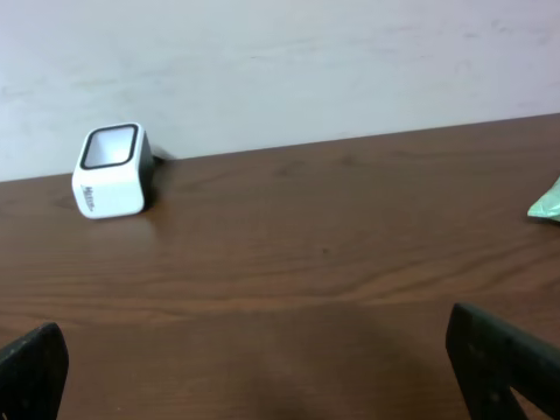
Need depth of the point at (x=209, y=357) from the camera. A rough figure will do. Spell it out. twenty-nine centimetres
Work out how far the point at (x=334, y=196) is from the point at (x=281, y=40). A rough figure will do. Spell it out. twenty-three centimetres
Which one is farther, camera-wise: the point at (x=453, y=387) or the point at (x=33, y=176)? the point at (x=33, y=176)
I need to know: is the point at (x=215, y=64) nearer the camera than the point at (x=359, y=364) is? nope
